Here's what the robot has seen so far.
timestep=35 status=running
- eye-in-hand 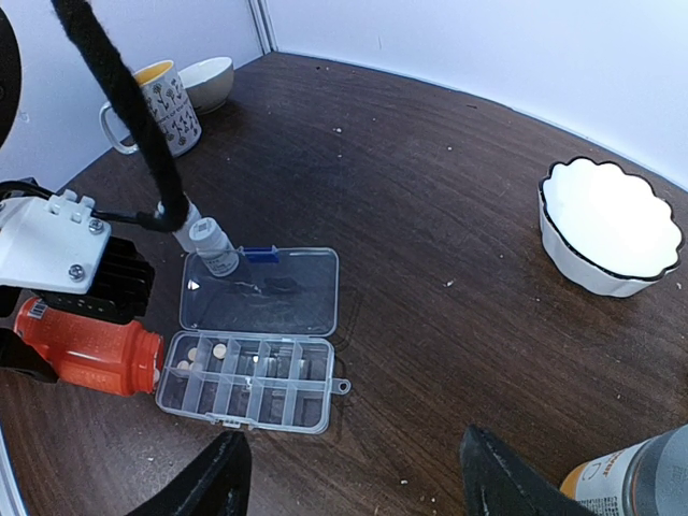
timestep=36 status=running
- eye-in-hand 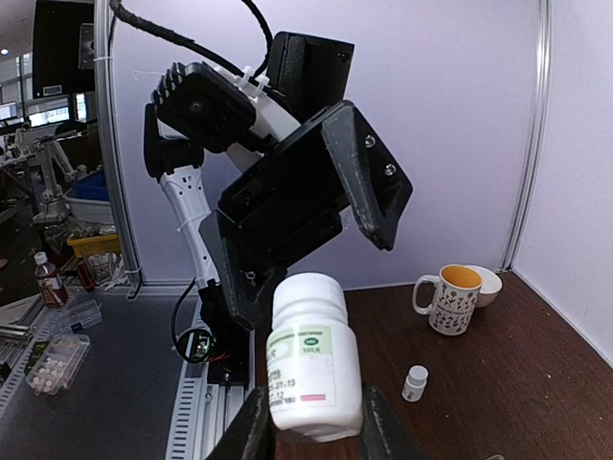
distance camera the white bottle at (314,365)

8.2 cm.

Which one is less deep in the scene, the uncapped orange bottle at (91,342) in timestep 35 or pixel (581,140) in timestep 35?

The uncapped orange bottle at (91,342) in timestep 35.

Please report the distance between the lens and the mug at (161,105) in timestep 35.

39.5 cm.

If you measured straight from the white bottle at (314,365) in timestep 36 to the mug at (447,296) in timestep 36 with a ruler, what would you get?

54.2 cm.

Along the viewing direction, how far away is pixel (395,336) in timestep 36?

59.3 cm.

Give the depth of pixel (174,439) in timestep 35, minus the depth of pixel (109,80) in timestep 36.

-30.4 cm.

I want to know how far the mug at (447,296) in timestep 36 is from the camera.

55.4 cm.

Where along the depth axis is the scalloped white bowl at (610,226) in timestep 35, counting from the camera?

27.8 cm.

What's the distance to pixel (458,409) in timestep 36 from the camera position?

42.4 cm.

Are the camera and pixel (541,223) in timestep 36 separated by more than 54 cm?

Yes.

